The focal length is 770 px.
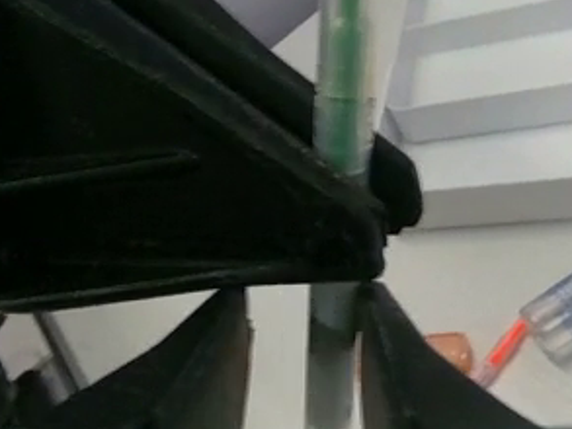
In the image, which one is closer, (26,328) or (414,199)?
(414,199)

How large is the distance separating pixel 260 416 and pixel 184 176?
39.1 cm

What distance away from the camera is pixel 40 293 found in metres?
0.147

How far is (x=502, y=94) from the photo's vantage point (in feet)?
1.722

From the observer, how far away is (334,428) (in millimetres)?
154

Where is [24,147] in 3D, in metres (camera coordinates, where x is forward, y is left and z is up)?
(0.144, 0.048, 0.012)

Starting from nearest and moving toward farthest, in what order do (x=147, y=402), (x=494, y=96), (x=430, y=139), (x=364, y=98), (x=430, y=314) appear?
(x=147, y=402)
(x=364, y=98)
(x=430, y=314)
(x=494, y=96)
(x=430, y=139)

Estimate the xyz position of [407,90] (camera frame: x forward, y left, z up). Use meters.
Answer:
(0.611, -0.098, 0.100)

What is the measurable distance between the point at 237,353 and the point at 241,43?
0.191 ft

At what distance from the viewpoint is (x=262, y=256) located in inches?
5.23

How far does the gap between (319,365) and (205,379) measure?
5.0 centimetres

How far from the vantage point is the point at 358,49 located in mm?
120

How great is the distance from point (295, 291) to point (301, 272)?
1.389 ft

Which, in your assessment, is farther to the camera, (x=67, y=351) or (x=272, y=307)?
(x=67, y=351)

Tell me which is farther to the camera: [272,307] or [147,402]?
[272,307]

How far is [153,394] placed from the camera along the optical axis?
9.1 centimetres

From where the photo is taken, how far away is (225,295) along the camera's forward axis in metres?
0.135

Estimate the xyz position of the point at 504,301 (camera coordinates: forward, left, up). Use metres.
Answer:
(0.469, -0.136, -0.054)

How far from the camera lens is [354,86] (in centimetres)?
12.4

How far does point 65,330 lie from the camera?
0.636m

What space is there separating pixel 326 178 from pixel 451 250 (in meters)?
0.400

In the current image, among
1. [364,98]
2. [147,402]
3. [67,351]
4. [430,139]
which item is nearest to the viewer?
[147,402]

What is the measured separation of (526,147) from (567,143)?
0.028 m
